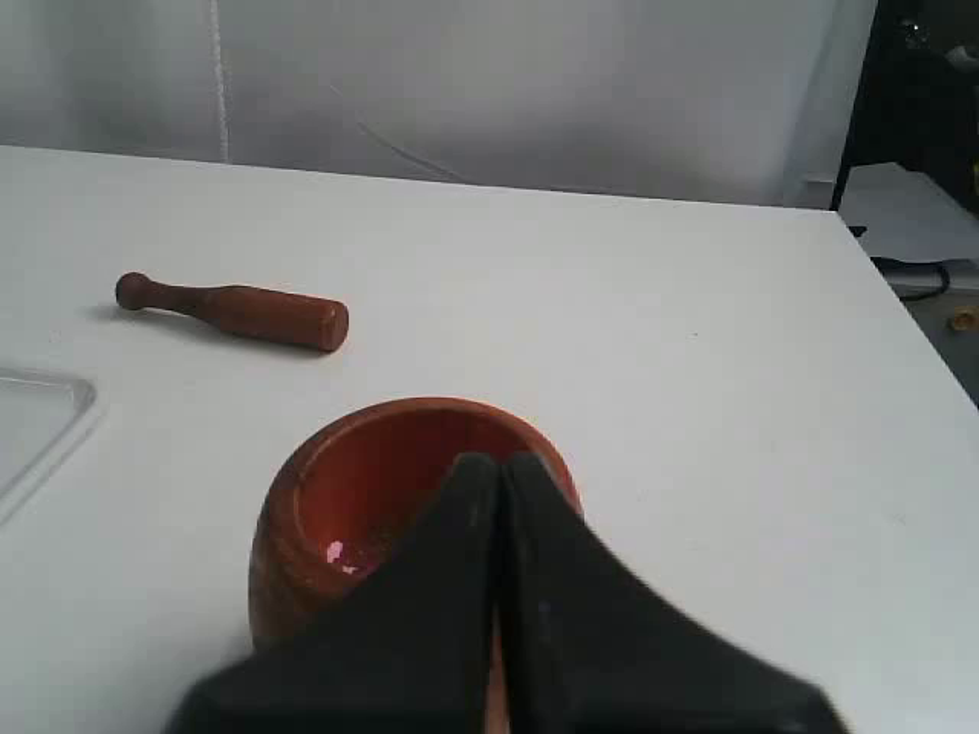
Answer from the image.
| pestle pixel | x=234, y=311 |
